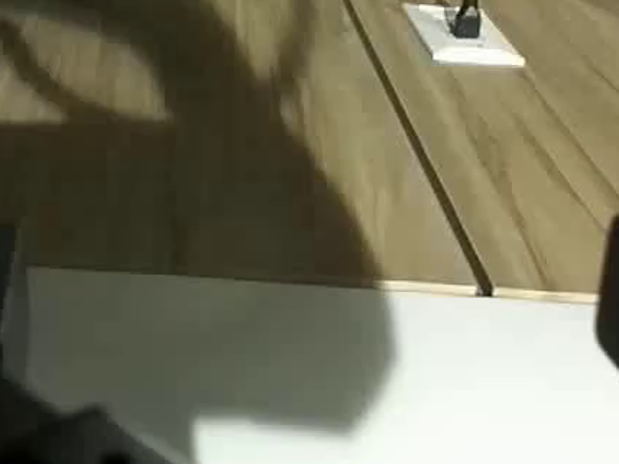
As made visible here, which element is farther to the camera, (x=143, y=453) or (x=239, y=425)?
(x=239, y=425)

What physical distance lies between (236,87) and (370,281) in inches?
11.45

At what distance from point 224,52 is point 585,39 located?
1.182ft

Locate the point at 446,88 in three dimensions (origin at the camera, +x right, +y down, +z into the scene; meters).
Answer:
(0.114, -0.124, 0.936)

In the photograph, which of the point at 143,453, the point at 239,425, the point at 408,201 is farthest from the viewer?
the point at 408,201

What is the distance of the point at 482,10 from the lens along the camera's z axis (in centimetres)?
112.4

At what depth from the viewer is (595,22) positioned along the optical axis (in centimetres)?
112.2

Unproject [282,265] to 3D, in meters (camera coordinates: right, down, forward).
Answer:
(-0.018, 0.020, 0.671)

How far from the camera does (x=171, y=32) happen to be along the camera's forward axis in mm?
986

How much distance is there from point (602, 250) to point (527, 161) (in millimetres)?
128

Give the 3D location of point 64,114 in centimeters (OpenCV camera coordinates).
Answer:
(-19.1, -9.1, 80.9)

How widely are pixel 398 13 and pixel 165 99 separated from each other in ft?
1.092

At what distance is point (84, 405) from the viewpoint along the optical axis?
54.6 centimetres

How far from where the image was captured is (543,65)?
1.005 metres

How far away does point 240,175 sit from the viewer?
76.4cm

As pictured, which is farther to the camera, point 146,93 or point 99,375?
point 146,93

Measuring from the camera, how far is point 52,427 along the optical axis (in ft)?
0.312

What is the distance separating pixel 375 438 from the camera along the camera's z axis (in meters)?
0.555

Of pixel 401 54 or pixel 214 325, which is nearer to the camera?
pixel 214 325

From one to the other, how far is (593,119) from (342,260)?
0.329m

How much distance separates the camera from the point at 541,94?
3.120ft

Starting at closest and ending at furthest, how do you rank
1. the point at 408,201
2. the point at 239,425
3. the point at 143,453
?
the point at 143,453 < the point at 239,425 < the point at 408,201

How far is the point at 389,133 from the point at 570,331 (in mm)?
255
